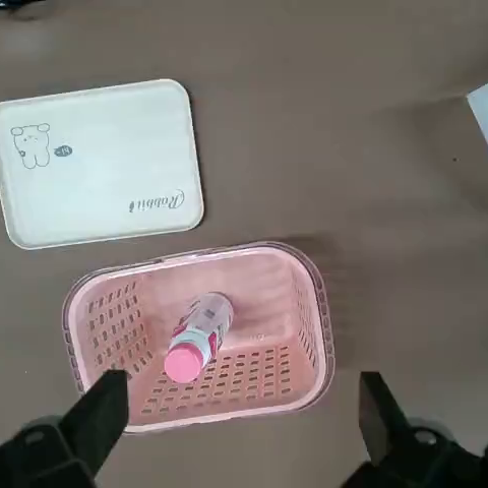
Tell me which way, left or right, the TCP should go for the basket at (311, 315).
right

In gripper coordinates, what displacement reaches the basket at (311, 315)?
right by 5.3 cm, down by 5.9 cm, forward by 28.2 cm

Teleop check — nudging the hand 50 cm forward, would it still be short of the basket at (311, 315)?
no

